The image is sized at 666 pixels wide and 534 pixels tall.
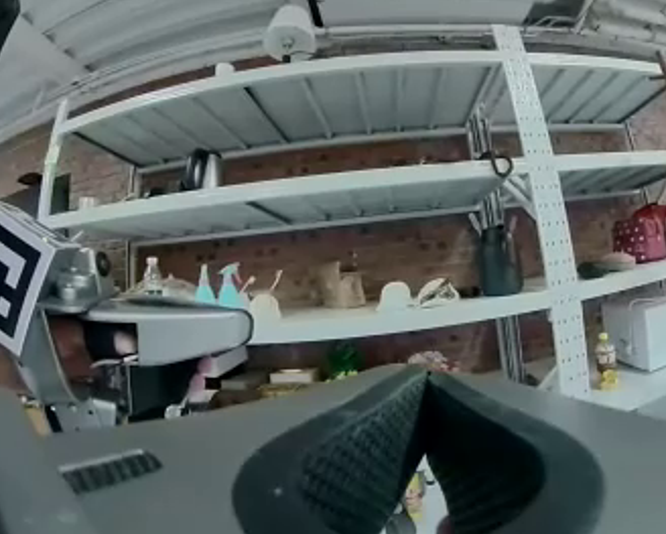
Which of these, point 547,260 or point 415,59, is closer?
point 547,260

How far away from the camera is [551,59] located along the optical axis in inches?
29.41

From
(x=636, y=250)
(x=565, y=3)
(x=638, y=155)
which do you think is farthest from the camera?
(x=565, y=3)

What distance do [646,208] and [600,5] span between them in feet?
4.236

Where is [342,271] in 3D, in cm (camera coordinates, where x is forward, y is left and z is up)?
(118.4, -3.3, -1.6)

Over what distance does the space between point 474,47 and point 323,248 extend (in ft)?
4.919

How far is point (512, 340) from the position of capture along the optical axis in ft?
4.185

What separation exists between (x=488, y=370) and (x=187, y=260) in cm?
167.7

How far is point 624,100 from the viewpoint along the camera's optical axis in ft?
2.991

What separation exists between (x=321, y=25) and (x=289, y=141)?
0.792m

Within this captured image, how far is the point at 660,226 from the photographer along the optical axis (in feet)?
2.439

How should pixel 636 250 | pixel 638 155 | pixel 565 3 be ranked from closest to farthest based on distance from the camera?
pixel 638 155, pixel 636 250, pixel 565 3

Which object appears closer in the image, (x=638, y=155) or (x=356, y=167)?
(x=638, y=155)

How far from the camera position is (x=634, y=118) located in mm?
1166

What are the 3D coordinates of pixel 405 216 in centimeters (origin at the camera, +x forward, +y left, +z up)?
(142.2, -33.5, 24.0)

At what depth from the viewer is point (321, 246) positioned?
1572mm

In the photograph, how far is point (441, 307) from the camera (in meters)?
0.820

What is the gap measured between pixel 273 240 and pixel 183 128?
0.679 m

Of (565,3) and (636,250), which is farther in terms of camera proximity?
(565,3)

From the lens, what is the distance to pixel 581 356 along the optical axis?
2.354 ft

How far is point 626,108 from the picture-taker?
983 mm

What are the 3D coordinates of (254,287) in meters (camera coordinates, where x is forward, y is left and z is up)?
(1.651, 0.401, -0.106)

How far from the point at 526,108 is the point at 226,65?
1.110m
